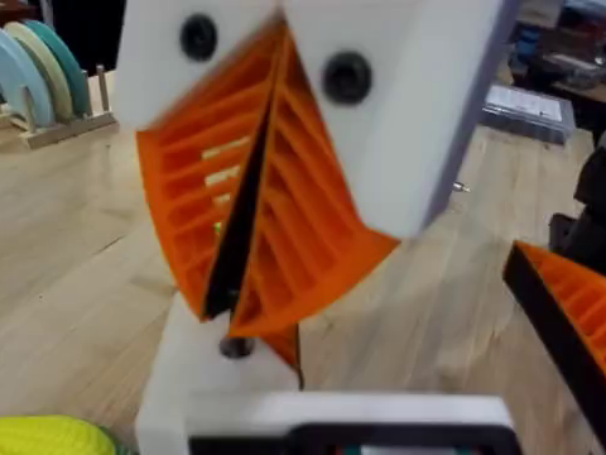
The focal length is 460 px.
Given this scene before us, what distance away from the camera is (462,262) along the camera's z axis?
0.474 metres

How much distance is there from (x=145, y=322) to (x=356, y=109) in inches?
11.58

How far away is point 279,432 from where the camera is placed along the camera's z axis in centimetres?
9.8

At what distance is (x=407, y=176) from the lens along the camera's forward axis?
106 mm

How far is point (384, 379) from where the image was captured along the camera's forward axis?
0.341 m

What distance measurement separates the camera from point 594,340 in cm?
15.2

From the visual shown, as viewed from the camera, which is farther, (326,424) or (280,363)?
(280,363)

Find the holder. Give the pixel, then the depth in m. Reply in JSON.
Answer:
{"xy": [63, 129], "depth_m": 0.551}

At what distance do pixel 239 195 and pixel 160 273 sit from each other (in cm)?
28.2

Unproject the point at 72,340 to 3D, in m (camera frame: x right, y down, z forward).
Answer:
(-0.166, 0.081, 0.328)

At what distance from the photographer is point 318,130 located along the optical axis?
0.390ft

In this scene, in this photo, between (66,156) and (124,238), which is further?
(66,156)

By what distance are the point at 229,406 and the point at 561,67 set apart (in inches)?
61.87

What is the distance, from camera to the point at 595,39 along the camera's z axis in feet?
4.681

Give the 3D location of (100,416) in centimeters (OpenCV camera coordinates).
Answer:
(-12.7, 11.9, 28.6)

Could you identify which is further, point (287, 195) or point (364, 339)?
point (364, 339)

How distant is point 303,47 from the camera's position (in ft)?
0.366

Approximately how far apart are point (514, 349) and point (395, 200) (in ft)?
1.098
